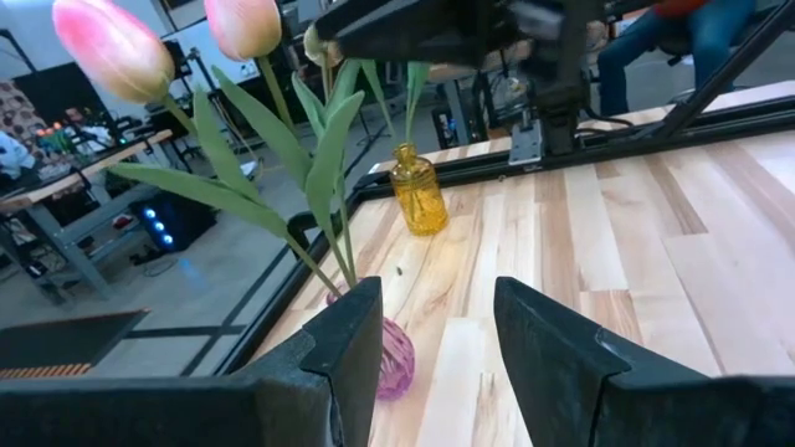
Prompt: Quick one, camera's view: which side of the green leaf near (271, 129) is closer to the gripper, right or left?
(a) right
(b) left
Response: (a) right

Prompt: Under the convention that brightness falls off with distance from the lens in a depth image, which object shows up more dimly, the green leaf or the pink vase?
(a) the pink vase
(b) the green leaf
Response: (a) the pink vase

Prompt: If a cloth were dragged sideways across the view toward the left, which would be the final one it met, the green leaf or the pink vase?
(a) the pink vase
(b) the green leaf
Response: (b) the green leaf

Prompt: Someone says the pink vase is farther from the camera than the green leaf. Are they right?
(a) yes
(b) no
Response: (a) yes

